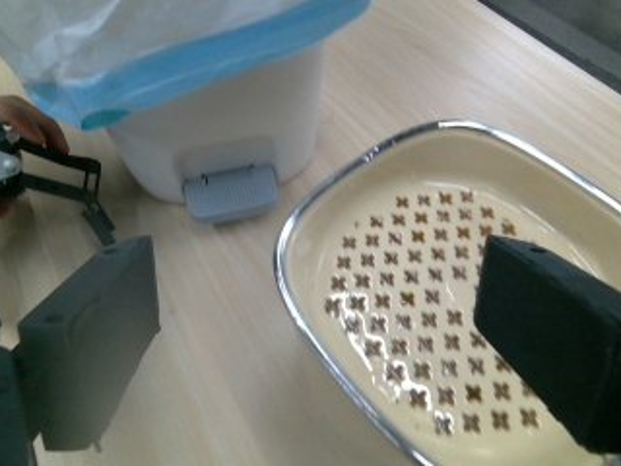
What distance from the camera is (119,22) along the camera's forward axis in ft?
0.539

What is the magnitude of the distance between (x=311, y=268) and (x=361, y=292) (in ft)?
0.082

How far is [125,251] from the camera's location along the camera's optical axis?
0.085 meters

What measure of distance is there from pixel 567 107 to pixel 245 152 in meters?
0.311

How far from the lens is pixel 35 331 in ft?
0.196

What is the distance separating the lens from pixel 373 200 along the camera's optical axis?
0.710 feet

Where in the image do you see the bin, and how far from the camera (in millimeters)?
[228, 107], 255 millimeters

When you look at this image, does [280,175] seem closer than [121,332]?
No

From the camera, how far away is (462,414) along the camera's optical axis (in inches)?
6.61

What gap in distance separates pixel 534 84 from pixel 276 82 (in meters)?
0.299

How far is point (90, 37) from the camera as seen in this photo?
0.540ft

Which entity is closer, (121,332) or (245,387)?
(121,332)

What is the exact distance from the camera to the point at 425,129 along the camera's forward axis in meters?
0.213

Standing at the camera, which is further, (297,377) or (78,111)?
(297,377)

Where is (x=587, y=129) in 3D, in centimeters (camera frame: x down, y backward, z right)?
(-9.3, -39.5, 24.7)

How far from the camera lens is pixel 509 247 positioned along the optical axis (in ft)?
0.301

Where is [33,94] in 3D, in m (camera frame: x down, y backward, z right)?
(-0.072, -0.207, -0.143)

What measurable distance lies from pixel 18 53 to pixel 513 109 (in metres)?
0.394
